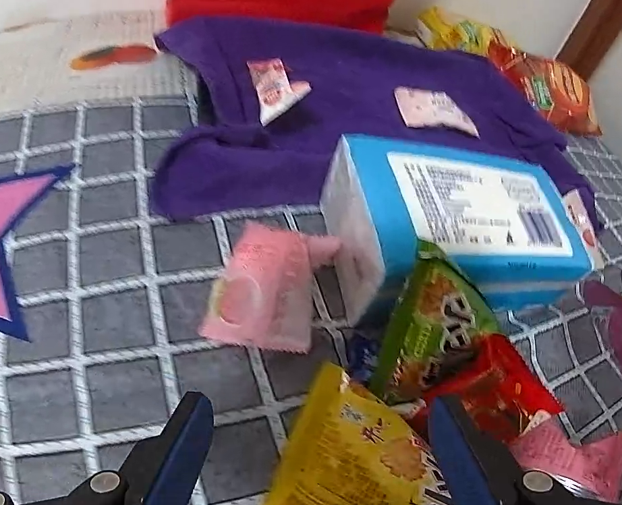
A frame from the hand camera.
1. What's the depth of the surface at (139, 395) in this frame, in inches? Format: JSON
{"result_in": 6.5}
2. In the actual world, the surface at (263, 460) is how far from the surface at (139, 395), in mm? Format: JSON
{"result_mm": 62}
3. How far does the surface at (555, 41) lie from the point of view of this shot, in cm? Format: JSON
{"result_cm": 60.3}
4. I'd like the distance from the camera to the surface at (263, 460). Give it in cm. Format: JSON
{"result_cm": 16.2}
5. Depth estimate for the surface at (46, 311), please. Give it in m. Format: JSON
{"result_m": 0.176}
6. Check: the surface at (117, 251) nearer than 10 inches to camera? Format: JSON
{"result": true}
